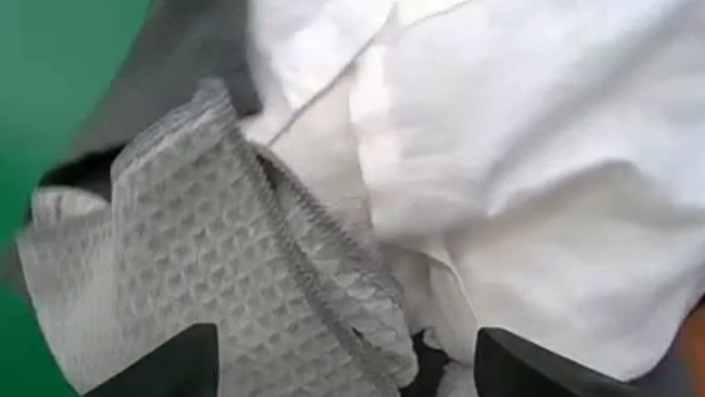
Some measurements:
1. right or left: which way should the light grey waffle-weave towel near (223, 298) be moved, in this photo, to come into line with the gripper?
right
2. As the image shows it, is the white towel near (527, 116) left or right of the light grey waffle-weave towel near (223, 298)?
right
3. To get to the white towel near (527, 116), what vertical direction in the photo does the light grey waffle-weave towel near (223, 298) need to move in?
up
